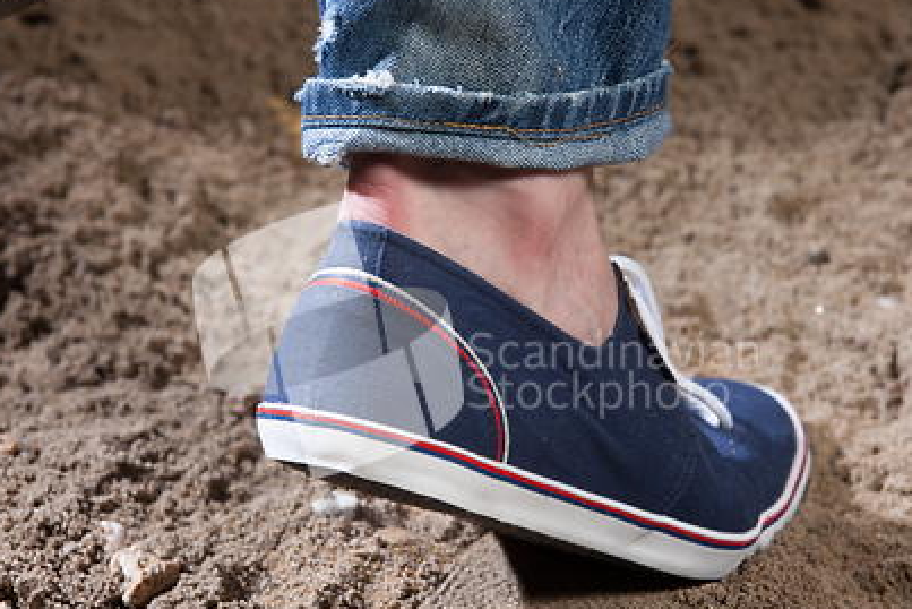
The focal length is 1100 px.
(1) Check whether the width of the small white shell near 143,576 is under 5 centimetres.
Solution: yes
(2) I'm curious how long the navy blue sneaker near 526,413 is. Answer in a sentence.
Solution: The real-world length of the navy blue sneaker near 526,413 comes to approximately 25.6 centimetres.
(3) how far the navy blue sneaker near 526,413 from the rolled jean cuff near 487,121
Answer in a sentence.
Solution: The rolled jean cuff near 487,121 lies at a distance from the navy blue sneaker near 526,413 of about 13.7 centimetres.
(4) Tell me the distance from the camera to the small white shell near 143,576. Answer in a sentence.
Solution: The small white shell near 143,576 appears at a camera distance of 57.1 centimetres.
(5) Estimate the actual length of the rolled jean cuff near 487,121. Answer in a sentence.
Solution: The estimated length of the rolled jean cuff near 487,121 is 16.0 centimetres.
